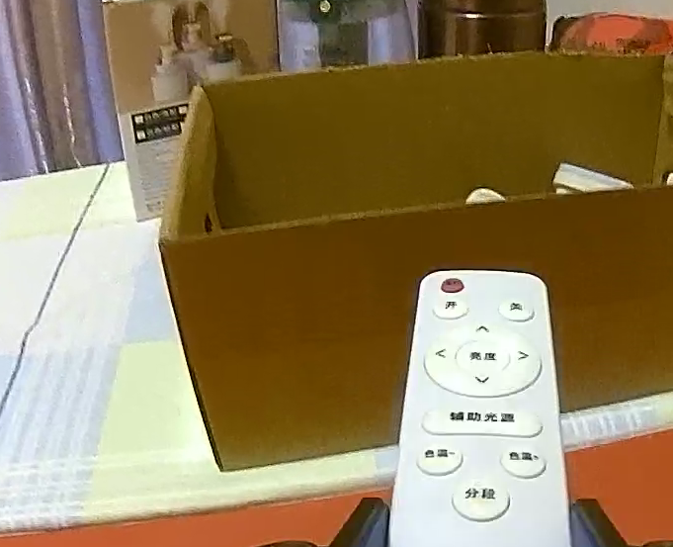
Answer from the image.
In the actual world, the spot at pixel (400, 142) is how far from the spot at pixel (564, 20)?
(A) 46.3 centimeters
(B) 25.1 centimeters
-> (B)
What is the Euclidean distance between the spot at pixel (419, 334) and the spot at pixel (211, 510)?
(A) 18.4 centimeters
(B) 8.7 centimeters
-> (A)
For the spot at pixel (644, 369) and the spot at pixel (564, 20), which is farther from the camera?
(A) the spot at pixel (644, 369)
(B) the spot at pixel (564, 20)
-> (B)
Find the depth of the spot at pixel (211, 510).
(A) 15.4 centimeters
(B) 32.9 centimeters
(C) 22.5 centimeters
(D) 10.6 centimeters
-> (B)
